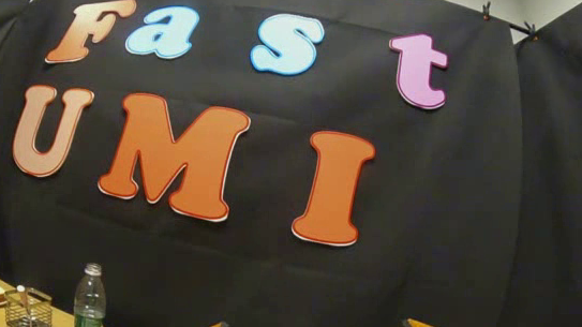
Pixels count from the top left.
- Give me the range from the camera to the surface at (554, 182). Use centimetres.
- About 68.0 centimetres.
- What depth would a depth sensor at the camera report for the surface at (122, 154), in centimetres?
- About 72.8 centimetres.
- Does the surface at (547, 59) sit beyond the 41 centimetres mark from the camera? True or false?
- True.
